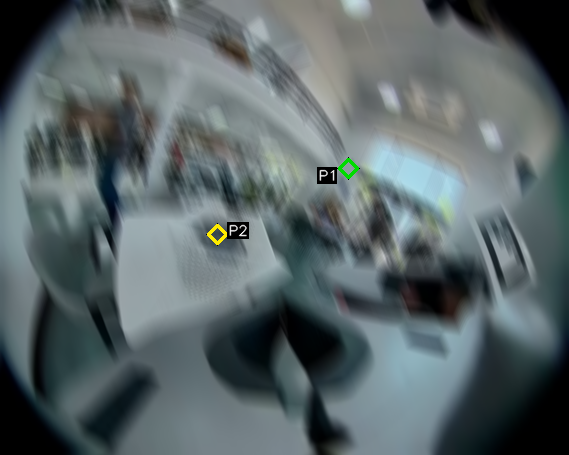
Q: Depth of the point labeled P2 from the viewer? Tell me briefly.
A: It's 0.43 metres away.
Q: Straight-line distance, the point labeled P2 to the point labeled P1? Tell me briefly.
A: It's about 5.88 metres.
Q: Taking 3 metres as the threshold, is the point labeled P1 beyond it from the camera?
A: Yep.
